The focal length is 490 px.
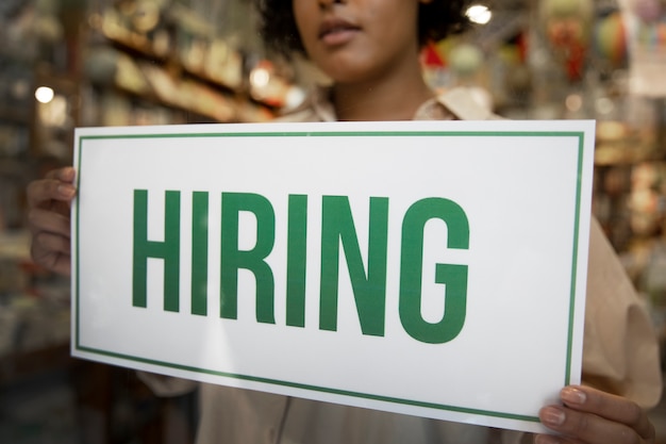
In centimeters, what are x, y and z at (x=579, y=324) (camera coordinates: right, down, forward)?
(19, 8, 37)

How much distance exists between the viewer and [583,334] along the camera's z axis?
0.39 metres

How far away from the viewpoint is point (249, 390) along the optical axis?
482 millimetres

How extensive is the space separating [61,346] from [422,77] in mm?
544

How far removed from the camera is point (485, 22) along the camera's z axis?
17.5 inches

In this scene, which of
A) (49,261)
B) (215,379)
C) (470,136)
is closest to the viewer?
(470,136)

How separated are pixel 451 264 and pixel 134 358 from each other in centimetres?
33

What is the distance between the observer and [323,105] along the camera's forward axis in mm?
450

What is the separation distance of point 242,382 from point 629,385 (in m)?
0.34

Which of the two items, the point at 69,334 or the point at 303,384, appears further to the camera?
the point at 69,334

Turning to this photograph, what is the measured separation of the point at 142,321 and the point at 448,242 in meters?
0.31

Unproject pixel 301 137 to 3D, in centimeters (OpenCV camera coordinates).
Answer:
(-3, -7, 42)

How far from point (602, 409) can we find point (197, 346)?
0.35 metres

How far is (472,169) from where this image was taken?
1.26ft

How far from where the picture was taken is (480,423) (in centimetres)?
39

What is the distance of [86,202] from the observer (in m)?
0.51

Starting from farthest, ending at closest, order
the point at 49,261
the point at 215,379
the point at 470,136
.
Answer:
the point at 49,261 > the point at 215,379 > the point at 470,136

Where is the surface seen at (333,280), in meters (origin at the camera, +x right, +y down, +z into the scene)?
(0.00, 0.05, 0.42)

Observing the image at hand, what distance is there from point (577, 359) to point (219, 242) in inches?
12.2

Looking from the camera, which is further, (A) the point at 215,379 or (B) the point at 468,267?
(A) the point at 215,379

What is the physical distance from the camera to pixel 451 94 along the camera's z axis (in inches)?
16.9

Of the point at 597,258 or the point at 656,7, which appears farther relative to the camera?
the point at 656,7

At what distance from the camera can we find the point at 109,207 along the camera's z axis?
50cm
